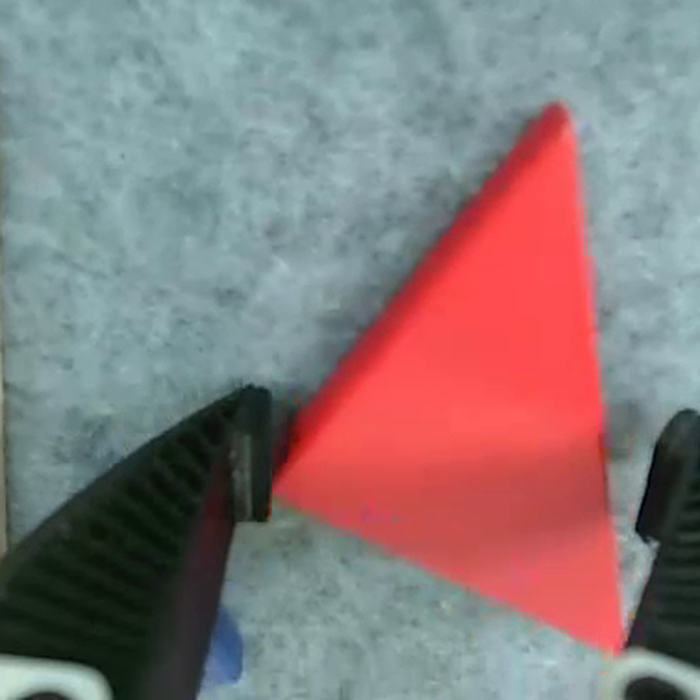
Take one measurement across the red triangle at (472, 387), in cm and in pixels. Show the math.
Real span ≈ 3.8 cm
Endpoints: (313, 401), (599, 376)
Span in the image = √((599 - 313)² + (401 - 376)²) = 287 px
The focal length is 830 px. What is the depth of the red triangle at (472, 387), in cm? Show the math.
Distance from the camera = focal length × real span / span in the image = 830 × 3.8 / 287 = 11.0 cm
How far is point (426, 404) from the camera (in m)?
0.109
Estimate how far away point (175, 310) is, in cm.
11.7
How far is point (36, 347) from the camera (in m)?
0.121
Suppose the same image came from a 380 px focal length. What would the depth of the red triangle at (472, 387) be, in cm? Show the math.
Distance from the camera = focal length × real span / span in the image = 380 × 3.8 / 287 = 5.0 cm
